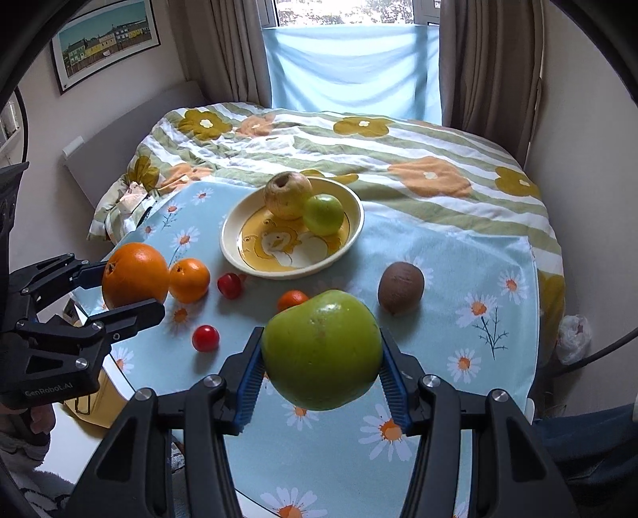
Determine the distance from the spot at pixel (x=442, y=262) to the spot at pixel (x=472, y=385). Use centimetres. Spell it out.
Sixteen centimetres.
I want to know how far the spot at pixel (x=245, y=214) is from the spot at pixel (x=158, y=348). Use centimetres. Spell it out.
Twenty-four centimetres.
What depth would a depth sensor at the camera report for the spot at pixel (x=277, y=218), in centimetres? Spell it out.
Thirty-seven centimetres.
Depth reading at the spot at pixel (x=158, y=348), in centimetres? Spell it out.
Twenty-six centimetres.
